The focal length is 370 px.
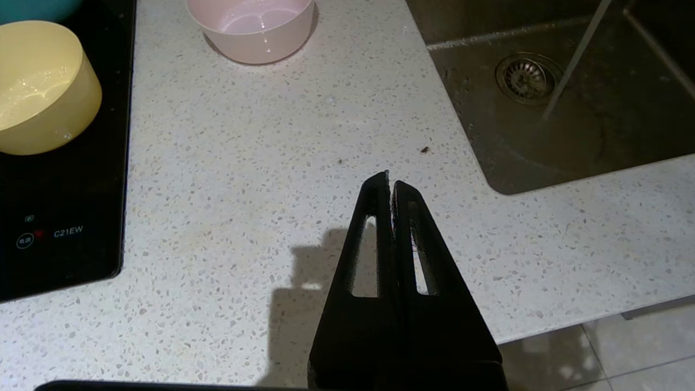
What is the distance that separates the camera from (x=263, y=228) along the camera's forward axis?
11.74 inches

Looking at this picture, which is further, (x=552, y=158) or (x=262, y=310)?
(x=552, y=158)

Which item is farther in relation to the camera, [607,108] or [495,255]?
[607,108]

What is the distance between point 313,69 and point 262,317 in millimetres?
240

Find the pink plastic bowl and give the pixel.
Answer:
(250,25)

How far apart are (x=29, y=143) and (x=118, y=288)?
5.94 inches

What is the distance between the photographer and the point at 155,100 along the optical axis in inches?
14.38

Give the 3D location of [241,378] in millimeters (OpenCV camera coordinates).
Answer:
(-72, 125, 248)

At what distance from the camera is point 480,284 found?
0.265 m

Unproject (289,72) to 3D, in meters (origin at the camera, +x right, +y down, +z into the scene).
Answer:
(-0.057, -0.122, 0.370)

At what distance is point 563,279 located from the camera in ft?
0.864

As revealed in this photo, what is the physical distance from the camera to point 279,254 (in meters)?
0.287

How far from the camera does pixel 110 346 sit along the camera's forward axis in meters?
0.262

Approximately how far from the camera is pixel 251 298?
0.272 m

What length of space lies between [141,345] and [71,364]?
0.049 m

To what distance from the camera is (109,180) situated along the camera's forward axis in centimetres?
31.7

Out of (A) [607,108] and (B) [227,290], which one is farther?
(A) [607,108]

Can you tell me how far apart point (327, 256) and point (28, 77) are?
1.152 ft
